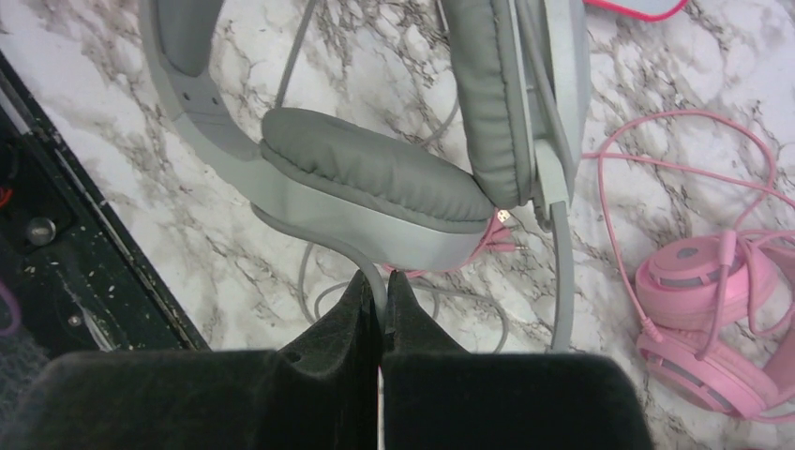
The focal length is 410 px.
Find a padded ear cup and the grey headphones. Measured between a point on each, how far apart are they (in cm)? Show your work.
Padded ear cup: at (343, 159), depth ≈ 15.4 cm
Grey headphones: at (340, 185), depth ≈ 15.8 cm
Offset across the image ≈ 0.9 cm
Depth offset = 15.8 − 15.4 = 0.4 cm
Straight-line distance = √(offset across the image² + depth offset²) = √(0.9² + 0.4²) = 1.0 cm
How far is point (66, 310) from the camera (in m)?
0.43
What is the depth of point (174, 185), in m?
0.43
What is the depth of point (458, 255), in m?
0.18
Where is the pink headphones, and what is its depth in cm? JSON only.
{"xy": [708, 280], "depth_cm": 33.5}
